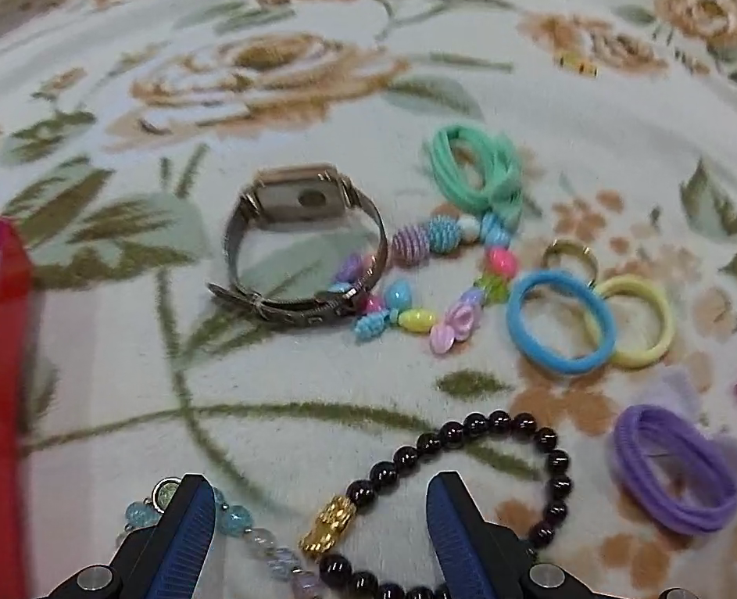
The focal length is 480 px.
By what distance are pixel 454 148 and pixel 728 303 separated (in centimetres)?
14.1

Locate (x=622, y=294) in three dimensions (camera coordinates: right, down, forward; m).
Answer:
(0.099, -0.005, 0.169)

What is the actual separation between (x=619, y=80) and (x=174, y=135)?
0.954 feet

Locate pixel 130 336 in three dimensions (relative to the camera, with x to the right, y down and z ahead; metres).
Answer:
(-0.081, 0.011, 0.150)

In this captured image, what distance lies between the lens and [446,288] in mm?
167

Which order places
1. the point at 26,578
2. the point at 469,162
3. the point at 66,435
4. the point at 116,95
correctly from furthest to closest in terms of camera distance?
the point at 116,95
the point at 469,162
the point at 66,435
the point at 26,578

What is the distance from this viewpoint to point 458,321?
156 mm

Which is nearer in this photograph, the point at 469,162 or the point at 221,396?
the point at 221,396

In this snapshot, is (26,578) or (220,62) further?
(220,62)

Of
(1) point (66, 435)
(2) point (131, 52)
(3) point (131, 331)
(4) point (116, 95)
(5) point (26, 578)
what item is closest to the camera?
(5) point (26, 578)

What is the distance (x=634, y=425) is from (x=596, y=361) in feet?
0.09

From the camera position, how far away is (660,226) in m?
0.20

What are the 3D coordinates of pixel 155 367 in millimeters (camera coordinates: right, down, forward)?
(-68, 21, 143)

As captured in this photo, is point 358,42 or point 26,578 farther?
point 358,42

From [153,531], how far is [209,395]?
58 mm

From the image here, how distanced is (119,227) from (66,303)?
4.0cm

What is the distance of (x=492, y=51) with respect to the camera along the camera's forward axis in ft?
0.92

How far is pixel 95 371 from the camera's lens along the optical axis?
0.464 ft

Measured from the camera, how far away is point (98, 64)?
0.26m

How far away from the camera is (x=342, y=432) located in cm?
13.3

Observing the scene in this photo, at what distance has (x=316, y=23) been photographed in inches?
11.35

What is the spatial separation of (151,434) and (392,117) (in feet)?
0.57

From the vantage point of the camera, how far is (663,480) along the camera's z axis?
0.11 m
